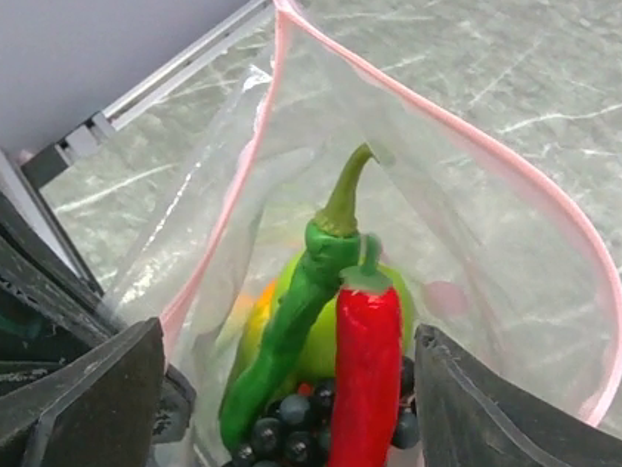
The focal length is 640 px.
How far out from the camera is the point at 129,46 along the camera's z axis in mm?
581

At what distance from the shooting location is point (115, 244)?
0.503 meters

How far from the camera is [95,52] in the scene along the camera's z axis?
22.22 inches

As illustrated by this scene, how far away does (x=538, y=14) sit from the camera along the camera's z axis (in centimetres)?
51.6

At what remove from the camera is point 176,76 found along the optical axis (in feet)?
1.890

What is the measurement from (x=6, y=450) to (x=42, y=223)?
0.486m

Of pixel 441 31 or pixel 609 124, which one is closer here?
pixel 609 124

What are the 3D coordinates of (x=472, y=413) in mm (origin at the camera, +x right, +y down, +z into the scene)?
(24, 27, 94)

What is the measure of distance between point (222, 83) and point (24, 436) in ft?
1.631

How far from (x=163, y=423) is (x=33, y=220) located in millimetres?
408

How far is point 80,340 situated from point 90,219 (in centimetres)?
38.7

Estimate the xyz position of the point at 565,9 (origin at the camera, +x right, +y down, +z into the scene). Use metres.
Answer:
(0.202, -0.177, 0.513)

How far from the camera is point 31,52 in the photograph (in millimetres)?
531

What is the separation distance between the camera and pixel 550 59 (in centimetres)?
49.6

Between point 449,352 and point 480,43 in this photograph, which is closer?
point 449,352

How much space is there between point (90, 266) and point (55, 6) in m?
0.210

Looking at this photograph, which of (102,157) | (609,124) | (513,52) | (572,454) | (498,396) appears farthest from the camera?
(102,157)

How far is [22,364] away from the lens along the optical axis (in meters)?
0.150

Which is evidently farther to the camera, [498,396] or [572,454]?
[498,396]

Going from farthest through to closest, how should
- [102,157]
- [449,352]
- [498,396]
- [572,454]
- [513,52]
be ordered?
1. [102,157]
2. [513,52]
3. [449,352]
4. [498,396]
5. [572,454]

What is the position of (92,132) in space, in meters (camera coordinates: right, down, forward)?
(-0.199, -0.092, 0.587)

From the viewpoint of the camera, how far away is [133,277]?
0.176 meters

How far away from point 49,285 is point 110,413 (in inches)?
2.12
